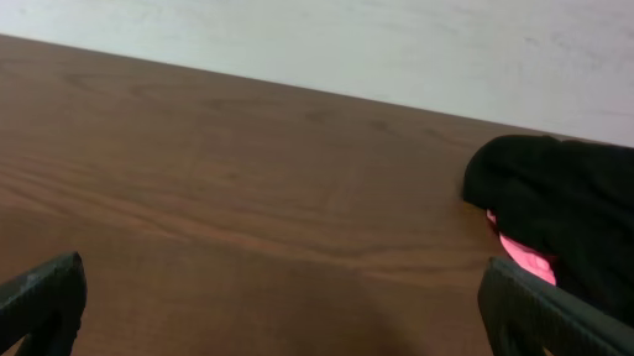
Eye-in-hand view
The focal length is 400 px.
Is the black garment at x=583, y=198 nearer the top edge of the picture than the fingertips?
Yes
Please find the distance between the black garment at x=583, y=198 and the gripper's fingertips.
Approximately 40.1 cm
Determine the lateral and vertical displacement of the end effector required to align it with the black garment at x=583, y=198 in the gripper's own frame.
Right: 28.4 cm / down: 13.5 cm
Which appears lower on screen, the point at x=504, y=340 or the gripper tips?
The point at x=504, y=340
